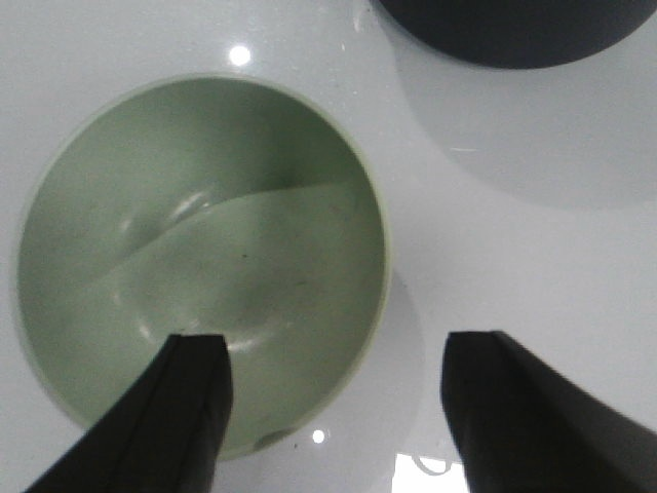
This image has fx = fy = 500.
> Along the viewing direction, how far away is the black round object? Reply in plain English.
The black round object lies at roughly 22.2 cm from the camera.
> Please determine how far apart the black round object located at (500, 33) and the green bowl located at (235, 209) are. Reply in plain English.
The actual distance between the black round object located at (500, 33) and the green bowl located at (235, 209) is close to 14.3 cm.
